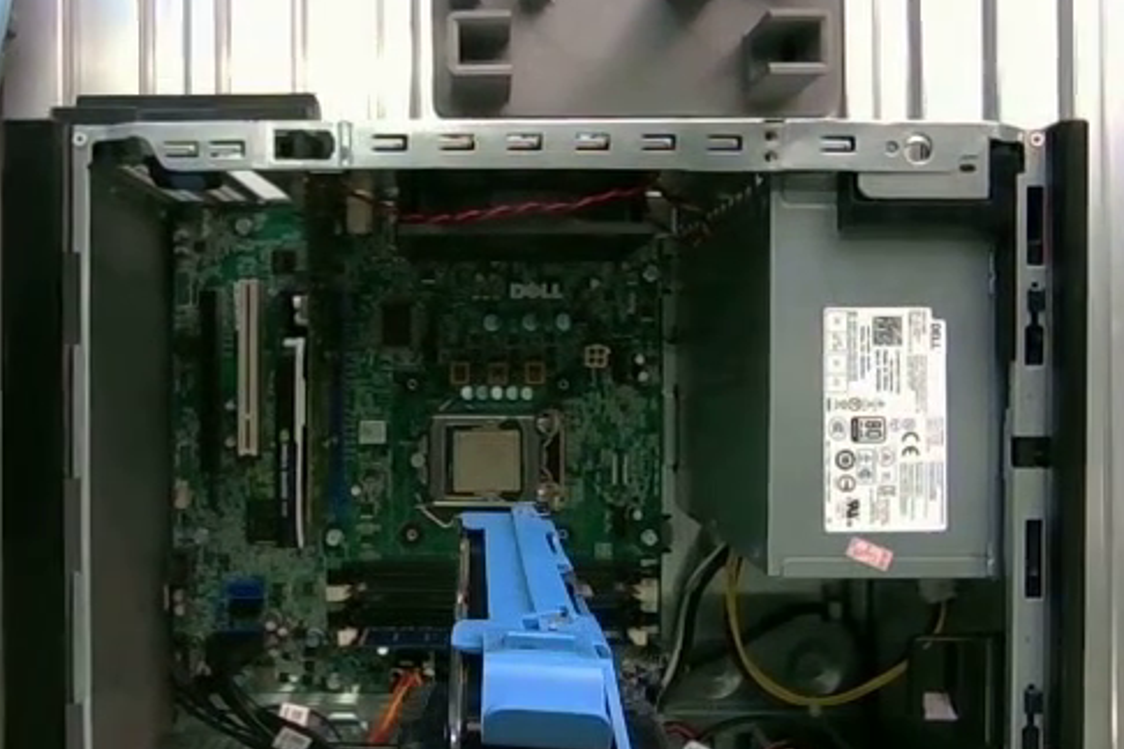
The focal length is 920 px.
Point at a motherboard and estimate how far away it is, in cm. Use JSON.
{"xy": [371, 389], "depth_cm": 45.4}
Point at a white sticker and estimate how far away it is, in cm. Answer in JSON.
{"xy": [884, 401], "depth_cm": 31.3}
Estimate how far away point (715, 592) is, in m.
0.456
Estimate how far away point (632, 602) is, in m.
0.446
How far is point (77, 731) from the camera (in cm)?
30.3
